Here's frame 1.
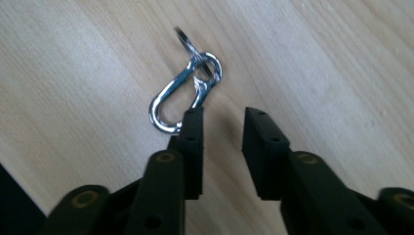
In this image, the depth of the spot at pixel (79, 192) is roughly 6 centimeters.
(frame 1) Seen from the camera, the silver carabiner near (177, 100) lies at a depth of 12 centimeters.
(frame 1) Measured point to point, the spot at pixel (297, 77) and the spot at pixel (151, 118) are 8 centimeters apart.
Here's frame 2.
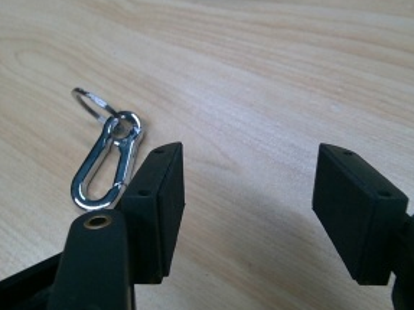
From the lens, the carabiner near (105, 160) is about 15 centimeters away.
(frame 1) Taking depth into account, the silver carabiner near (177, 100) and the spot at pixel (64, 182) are 8 centimeters apart.
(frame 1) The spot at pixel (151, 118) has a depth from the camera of 12 centimeters.
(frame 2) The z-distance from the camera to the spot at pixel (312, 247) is 12 centimeters.
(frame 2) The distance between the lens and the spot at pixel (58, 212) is 14 centimeters.
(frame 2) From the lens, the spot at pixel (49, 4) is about 21 centimeters away.
